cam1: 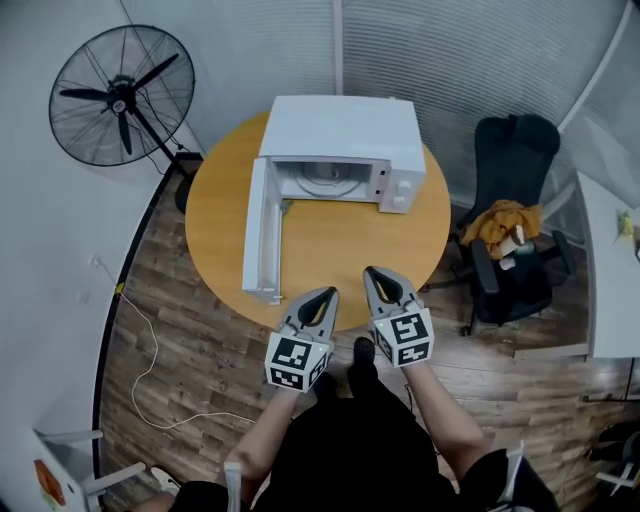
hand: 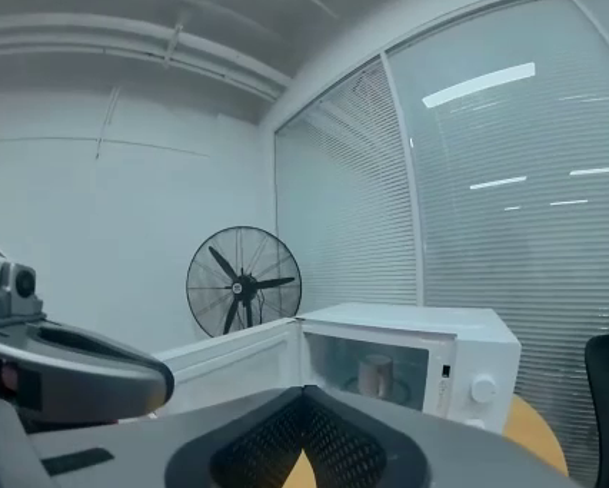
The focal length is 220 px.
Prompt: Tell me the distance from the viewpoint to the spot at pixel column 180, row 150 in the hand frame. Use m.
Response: 1.60 m

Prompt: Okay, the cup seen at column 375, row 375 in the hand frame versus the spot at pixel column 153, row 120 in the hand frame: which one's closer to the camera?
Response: the cup seen at column 375, row 375 in the hand frame

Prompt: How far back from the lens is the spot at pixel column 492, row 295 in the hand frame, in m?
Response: 0.65 m

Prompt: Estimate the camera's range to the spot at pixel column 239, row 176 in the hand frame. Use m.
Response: 1.87 m

